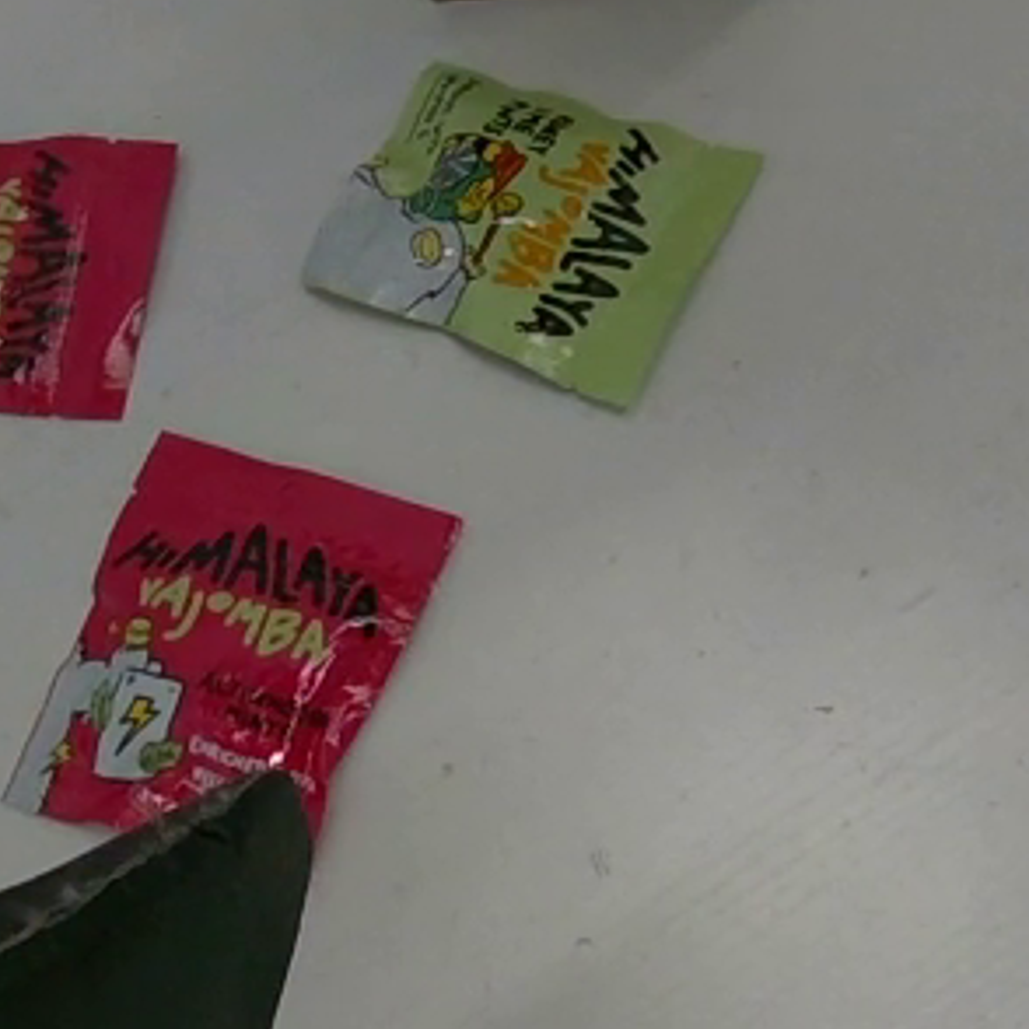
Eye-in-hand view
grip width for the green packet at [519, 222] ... 10.0 cm.
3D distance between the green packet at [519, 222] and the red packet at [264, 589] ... 12.2 cm.
